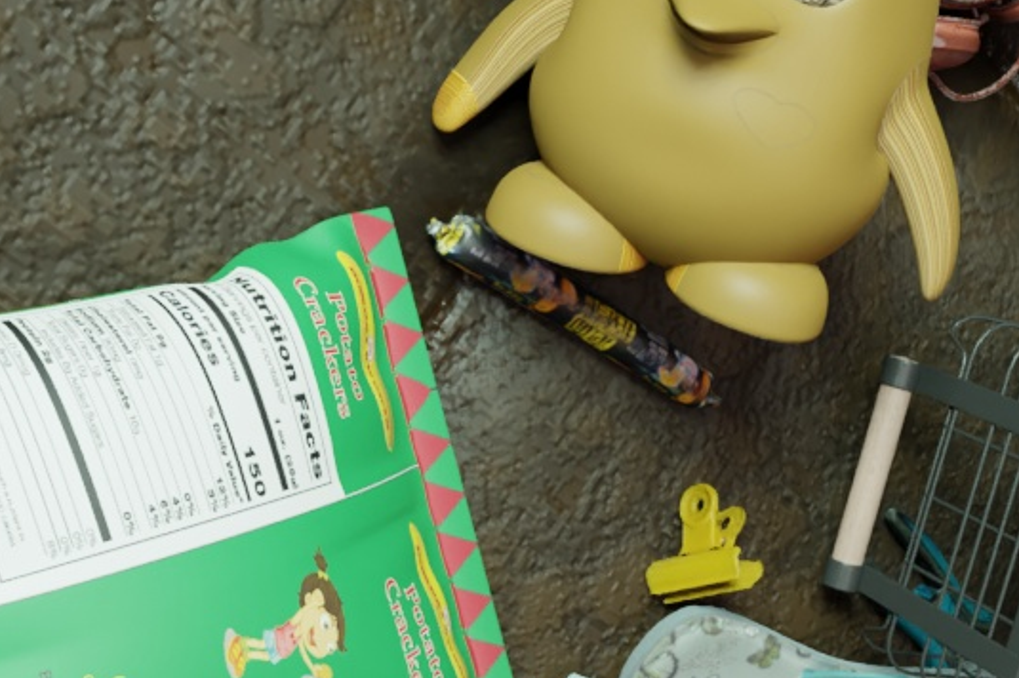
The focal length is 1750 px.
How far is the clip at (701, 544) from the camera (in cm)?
75.3
